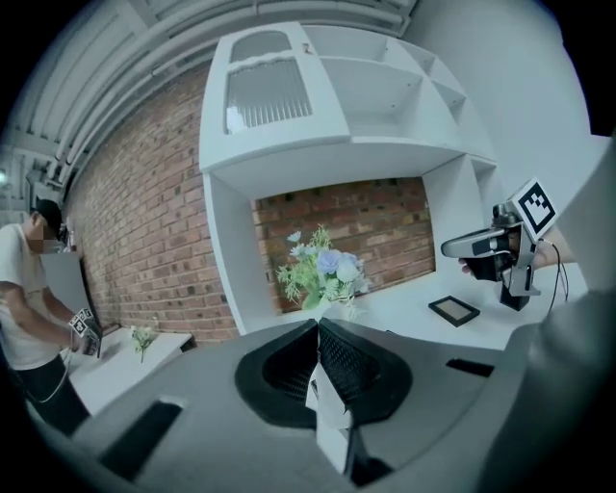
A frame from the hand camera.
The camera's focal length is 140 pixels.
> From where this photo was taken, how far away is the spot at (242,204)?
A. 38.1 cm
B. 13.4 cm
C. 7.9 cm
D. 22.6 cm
A
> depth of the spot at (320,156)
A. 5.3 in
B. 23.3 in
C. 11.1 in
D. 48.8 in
C
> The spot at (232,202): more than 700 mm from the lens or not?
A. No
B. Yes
A
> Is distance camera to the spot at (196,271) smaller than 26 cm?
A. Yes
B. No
B
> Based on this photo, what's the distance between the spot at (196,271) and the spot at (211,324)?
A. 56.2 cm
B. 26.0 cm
B
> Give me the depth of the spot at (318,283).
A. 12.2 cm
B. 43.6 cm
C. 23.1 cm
C
